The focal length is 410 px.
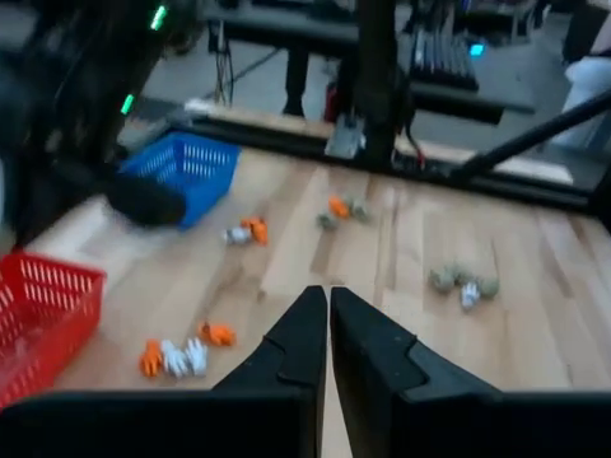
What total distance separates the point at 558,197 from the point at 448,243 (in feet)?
0.793

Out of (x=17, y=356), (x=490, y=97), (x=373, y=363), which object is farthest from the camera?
(x=490, y=97)

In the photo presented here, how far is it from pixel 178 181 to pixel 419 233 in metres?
0.352

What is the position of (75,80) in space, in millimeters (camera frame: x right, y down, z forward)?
(-135, -87, 237)

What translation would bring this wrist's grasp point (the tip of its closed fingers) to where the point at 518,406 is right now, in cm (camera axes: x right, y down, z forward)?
(1.2, -0.5, -7.4)

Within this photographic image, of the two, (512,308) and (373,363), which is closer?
(373,363)

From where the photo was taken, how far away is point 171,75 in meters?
3.539

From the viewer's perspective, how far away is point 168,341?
1.226ft

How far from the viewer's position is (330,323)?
0.093 metres

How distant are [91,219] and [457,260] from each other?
1.527 feet

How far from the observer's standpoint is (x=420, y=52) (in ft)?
3.390

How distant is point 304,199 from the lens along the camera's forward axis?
1.981 ft

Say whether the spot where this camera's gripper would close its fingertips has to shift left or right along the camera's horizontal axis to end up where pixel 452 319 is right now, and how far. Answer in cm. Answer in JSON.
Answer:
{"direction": "right", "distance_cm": 14.8}

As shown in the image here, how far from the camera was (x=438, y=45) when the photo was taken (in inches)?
44.67

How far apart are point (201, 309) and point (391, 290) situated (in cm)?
20.8

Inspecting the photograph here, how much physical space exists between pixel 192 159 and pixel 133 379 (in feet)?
1.176

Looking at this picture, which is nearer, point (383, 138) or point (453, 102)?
point (383, 138)

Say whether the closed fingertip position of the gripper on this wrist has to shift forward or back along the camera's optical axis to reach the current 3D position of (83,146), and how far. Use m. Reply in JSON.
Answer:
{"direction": "forward", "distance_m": 0.149}

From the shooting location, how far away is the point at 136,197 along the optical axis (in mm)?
255

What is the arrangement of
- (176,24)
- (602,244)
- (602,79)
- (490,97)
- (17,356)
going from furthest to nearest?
(602,79)
(490,97)
(602,244)
(17,356)
(176,24)

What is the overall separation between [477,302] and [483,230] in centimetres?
15.7

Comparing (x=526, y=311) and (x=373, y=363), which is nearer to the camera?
(x=373, y=363)

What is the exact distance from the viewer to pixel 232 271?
0.461m

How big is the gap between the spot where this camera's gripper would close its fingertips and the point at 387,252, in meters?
0.423

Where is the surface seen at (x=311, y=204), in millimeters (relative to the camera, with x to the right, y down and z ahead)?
(8, -36, 596)

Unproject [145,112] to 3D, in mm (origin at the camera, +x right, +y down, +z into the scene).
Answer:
(-1140, -830, 2898)

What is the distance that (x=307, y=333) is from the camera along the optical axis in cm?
7.7
